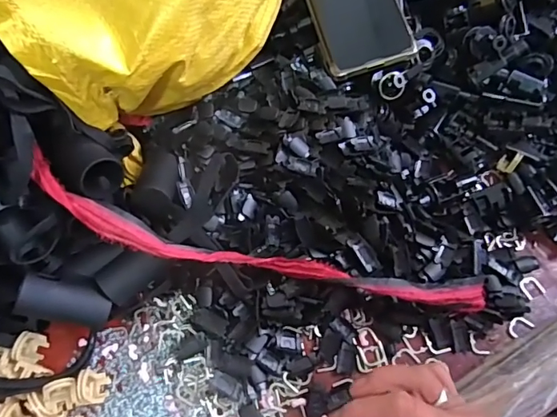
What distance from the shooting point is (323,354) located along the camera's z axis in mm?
363

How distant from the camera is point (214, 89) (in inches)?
16.45

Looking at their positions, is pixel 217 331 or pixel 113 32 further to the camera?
pixel 217 331

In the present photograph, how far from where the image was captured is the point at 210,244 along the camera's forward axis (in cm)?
36.6

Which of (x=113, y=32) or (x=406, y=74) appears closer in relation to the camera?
(x=113, y=32)

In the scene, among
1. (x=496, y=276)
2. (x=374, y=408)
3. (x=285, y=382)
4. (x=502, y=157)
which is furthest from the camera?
(x=502, y=157)

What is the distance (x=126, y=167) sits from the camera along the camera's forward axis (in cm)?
40.1

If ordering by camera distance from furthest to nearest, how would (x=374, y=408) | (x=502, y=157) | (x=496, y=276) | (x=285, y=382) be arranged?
(x=502, y=157) > (x=496, y=276) > (x=285, y=382) > (x=374, y=408)

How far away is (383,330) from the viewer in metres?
0.374

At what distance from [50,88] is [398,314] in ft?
0.993

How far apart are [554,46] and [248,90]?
301 mm

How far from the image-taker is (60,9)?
288 mm

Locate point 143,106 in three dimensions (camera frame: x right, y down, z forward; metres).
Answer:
(-0.109, -0.083, 0.387)

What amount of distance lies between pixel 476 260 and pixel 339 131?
151 millimetres

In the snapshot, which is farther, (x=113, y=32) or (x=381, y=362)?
(x=381, y=362)

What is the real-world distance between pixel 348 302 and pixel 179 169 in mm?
174

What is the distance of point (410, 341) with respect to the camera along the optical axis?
37.6cm

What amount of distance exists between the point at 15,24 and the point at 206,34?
0.381 ft

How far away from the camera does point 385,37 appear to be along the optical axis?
568 millimetres

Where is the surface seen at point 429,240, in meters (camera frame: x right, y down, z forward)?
(0.122, 0.026, 0.385)

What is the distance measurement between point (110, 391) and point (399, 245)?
0.244 meters

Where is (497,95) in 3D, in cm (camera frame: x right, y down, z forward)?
(20.1, -10.4, 43.9)

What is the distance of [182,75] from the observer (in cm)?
33.5
